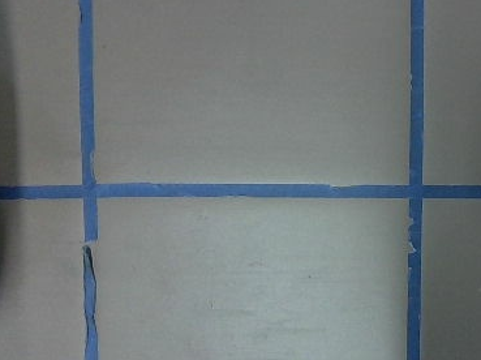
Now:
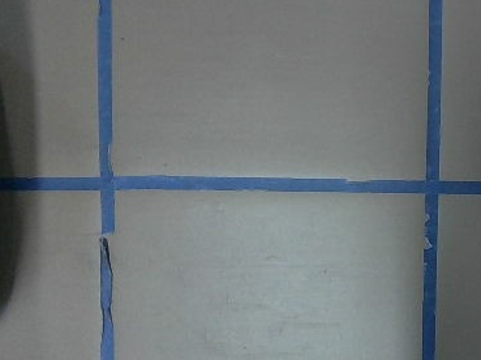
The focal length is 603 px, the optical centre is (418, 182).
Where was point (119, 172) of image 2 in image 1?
[101, 180]
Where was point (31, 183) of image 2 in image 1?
[13, 192]
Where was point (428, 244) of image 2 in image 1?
[412, 249]
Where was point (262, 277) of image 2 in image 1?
[246, 283]
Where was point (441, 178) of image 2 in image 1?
[424, 182]
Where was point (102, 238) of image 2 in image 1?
[85, 246]
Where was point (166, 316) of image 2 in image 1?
[150, 323]
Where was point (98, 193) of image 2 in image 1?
[81, 201]
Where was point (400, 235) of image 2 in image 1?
[384, 240]
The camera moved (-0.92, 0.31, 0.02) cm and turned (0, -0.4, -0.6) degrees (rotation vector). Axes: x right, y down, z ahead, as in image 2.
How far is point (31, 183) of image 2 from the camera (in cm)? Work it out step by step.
Same point in image 1: (13, 192)
Lens distortion: small
With the camera's turn undone = (13, 192) rotated by (0, 0.4, 0.6) degrees = (19, 188)
Shift in x = 19 − 31 = -12 px
Pixels from centre = 19 − 418 = -399 px
Depth = (focal length × move right − pixels from centre × move ahead) ÷ shift = (603 × (-0.92) − (-399) × 0.02) ÷ (-12) = (-554.76 − (-7.98)) ÷ (-12) = -546.78 ÷ (-12) = 45.6 cm
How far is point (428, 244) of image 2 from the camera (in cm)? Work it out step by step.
Same point in image 1: (412, 249)
Lens distortion: small
With the camera's turn undone = (412, 249) rotated by (0, 0.4, 0.6) degrees = (416, 249)
Shift in x = 416 − 428 = -12 px
Pixels from centre = 416 − 418 = -2 px
Depth = (focal length × move right − pixels from centre × move ahead) ÷ shift = (603 × (-0.92) − (-2) × 0.02) ÷ (-12) = (-554.76 − (-0.04)) ÷ (-12) = -554.72 ÷ (-12) = 46.2 cm
